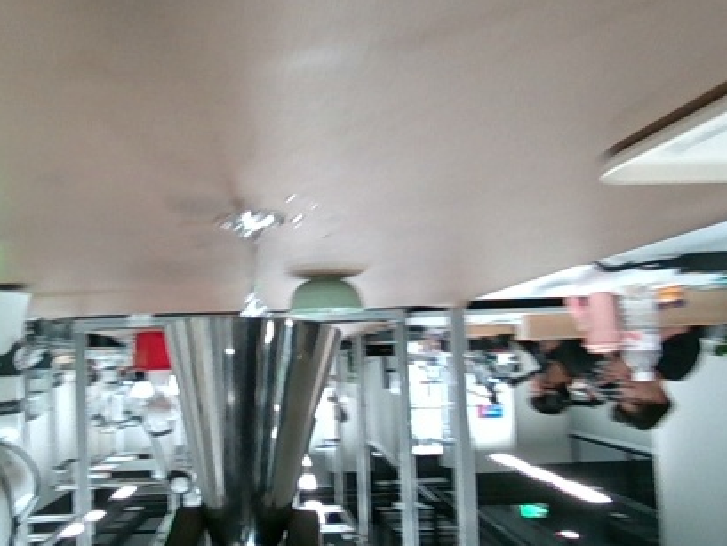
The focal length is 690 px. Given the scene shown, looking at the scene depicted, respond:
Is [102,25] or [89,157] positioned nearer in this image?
[102,25]

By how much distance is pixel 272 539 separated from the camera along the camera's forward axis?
141 mm

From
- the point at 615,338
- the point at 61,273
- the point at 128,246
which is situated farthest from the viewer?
the point at 615,338

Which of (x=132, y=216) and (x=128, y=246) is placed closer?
(x=132, y=216)

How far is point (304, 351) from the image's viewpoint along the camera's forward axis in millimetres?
144

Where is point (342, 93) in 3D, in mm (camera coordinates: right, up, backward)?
(-12, 94, -370)

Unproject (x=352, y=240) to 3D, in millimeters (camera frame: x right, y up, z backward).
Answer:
(-15, 38, -838)

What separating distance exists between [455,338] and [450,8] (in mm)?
1655

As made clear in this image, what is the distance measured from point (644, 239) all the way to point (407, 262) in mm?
318

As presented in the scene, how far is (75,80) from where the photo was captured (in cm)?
32.6

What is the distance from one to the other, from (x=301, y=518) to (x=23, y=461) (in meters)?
1.117

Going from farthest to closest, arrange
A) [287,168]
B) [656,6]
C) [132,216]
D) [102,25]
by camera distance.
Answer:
1. [132,216]
2. [287,168]
3. [656,6]
4. [102,25]

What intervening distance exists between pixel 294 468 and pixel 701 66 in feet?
1.064

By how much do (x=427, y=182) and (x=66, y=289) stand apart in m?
0.839

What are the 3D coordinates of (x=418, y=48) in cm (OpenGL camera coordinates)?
(2.4, 10.2, -32.4)

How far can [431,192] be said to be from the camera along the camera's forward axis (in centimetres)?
60.7

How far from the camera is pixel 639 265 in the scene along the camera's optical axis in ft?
3.966

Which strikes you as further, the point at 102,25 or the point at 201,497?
the point at 102,25

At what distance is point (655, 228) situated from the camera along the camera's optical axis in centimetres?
86.1

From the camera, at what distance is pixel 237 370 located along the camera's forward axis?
5.46 inches

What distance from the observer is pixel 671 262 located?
1.186 m

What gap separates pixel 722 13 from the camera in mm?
314

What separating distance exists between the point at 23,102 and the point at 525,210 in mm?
498
